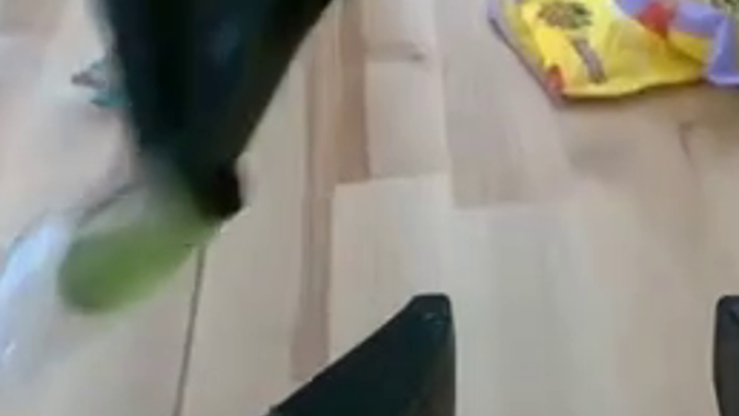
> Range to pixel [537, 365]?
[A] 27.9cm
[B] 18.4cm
A
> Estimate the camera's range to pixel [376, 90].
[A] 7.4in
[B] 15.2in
B
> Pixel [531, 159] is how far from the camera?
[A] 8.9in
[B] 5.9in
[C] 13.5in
C
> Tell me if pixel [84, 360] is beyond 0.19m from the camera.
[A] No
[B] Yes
B
